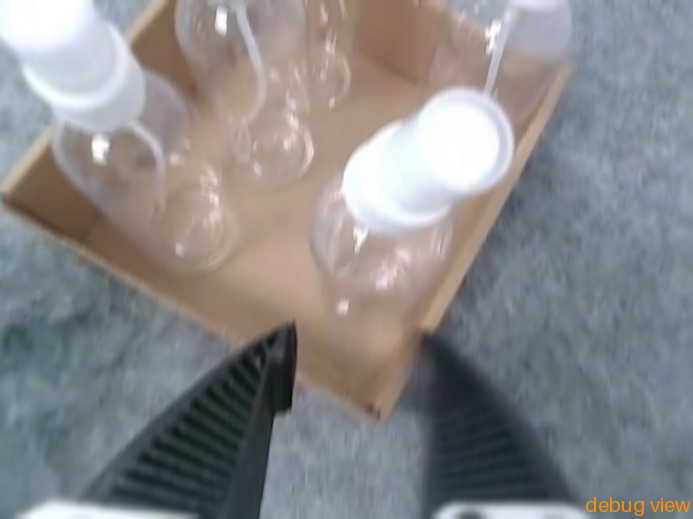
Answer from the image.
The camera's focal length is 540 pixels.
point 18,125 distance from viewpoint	25.8 centimetres
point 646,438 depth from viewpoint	22.2 centimetres
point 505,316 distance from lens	23.6 centimetres
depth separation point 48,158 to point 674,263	4.2 centimetres
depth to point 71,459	21.3 centimetres
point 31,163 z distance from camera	19.7 centimetres
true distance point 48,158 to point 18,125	7.4 centimetres
